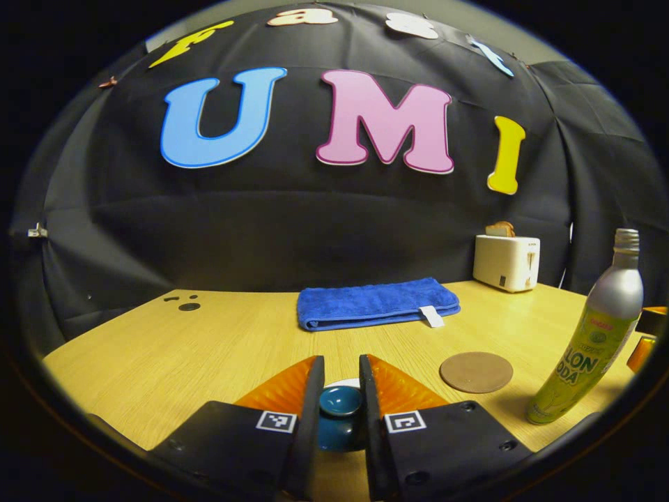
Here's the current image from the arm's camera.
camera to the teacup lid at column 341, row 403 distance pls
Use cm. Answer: 9.3 cm
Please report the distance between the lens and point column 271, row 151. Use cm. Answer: 43.1 cm
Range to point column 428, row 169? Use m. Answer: 0.492 m
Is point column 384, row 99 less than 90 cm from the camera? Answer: yes
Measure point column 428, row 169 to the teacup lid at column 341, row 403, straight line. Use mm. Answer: 566 mm
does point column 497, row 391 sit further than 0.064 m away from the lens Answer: yes
